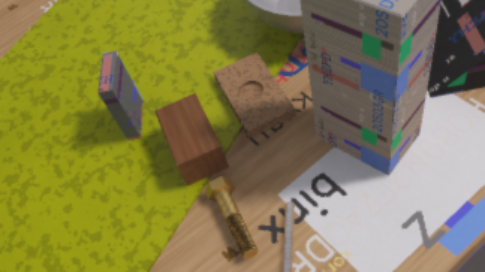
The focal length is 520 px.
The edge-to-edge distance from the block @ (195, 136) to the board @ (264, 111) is 1.9 cm.
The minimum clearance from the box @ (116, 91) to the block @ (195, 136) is 1.8 cm.
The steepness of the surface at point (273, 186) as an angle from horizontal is 0°.
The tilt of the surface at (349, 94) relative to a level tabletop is 90°.
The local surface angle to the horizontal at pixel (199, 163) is 89°.
